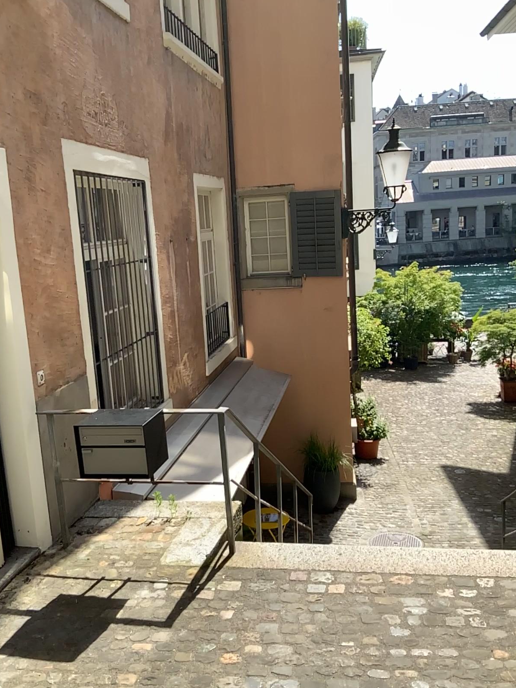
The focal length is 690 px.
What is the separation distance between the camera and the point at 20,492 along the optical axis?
13.8 ft

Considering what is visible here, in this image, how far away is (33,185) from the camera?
428 cm

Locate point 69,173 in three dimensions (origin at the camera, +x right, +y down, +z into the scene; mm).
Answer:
(-1295, -1174, 4727)

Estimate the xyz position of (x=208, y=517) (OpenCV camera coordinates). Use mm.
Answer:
(-333, 1163, 4570)

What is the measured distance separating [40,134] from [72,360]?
4.96 feet

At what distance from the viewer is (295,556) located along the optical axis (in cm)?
403

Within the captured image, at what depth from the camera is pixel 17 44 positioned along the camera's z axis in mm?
4117

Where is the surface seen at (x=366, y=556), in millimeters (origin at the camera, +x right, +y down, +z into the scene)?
(622, 1225, 3934)

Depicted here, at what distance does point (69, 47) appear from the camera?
471 cm

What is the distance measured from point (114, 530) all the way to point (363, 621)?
1.83 metres

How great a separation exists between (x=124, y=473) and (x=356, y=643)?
1.53 m

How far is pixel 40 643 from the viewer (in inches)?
129

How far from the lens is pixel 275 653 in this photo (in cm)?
311

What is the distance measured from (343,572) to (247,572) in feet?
1.77

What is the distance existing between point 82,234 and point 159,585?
8.27 ft

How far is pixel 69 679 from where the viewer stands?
3.01 meters

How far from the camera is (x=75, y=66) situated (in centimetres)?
479
